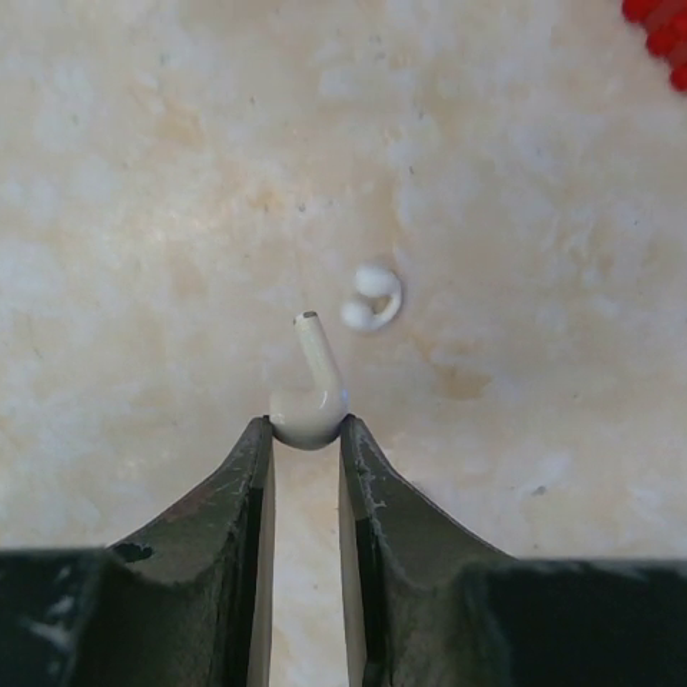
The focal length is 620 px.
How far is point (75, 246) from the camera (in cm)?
26.9
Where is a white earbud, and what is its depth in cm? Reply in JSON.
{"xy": [375, 282], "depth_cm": 24.9}
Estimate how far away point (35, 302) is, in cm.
27.5
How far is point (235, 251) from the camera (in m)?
0.264
